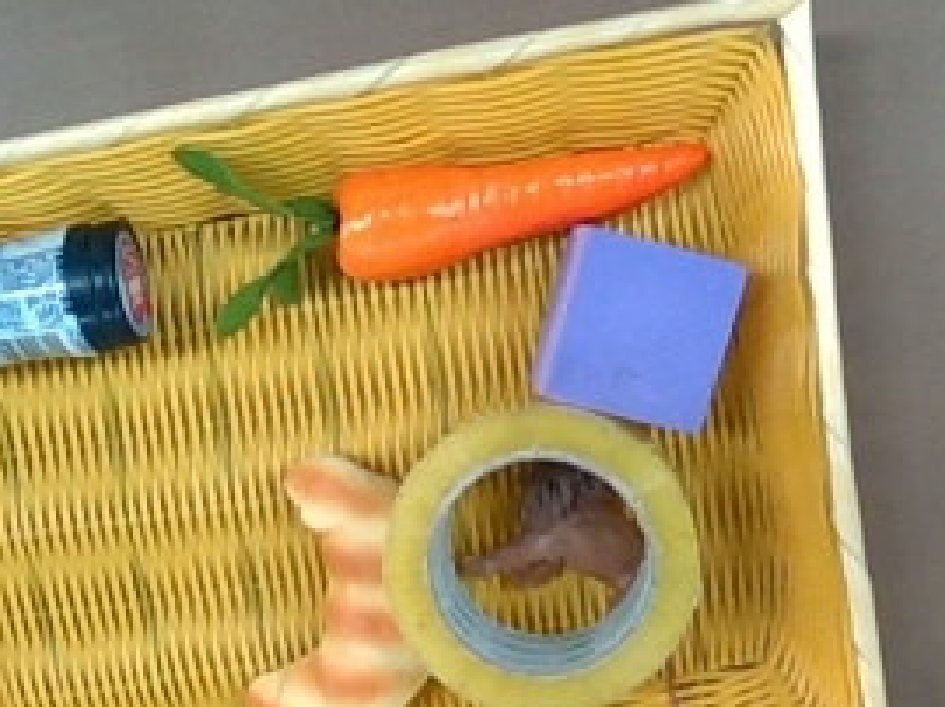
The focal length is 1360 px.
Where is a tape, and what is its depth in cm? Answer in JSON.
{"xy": [519, 670], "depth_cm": 49.2}
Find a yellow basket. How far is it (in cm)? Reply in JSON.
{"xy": [68, 554], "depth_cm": 55.8}
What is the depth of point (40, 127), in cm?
52.5
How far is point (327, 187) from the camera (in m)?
0.511
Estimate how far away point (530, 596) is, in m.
0.550
